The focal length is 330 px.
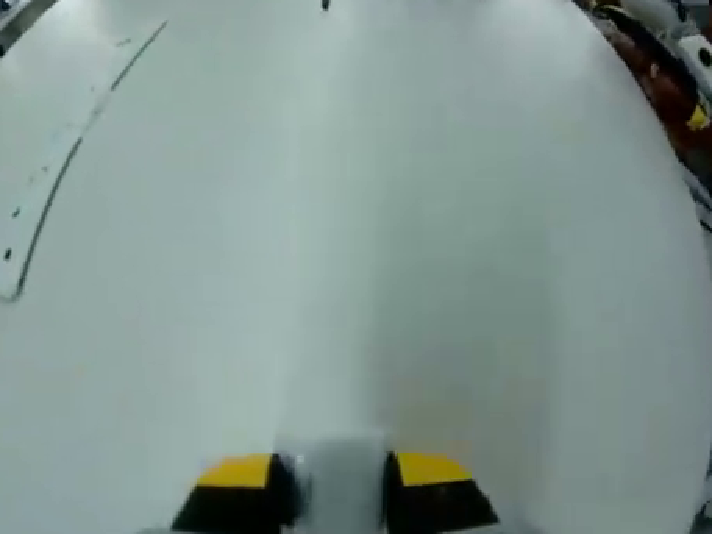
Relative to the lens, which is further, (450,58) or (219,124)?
(450,58)

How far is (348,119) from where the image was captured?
0.180 m

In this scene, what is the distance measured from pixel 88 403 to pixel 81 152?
178mm

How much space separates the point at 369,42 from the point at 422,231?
16.7cm

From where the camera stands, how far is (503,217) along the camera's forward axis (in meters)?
0.166

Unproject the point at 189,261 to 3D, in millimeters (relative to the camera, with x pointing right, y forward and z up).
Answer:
(-81, 146, 4)

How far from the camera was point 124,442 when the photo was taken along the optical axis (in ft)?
0.370

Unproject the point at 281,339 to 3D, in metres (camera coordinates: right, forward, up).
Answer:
(-0.032, 0.137, -0.031)

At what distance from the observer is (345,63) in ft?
0.657

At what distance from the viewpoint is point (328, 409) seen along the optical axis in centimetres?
12.8

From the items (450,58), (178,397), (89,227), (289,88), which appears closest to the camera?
(178,397)

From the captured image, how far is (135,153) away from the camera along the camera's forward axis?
6.56 inches

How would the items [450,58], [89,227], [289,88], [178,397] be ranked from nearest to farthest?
1. [178,397]
2. [89,227]
3. [289,88]
4. [450,58]

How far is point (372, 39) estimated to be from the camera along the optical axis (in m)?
0.214

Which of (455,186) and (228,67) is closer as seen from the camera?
(455,186)

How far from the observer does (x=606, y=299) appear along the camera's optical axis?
157 mm

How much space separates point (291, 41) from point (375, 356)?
23.4 cm

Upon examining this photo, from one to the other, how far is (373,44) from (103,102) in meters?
0.222

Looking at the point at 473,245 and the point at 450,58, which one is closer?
the point at 473,245

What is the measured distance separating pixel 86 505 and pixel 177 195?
7.30 inches

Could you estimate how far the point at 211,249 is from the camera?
0.148 m

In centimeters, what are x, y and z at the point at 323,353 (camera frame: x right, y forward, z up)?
(-1.3, 13.6, -3.7)

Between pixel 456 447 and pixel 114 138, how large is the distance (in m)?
0.279
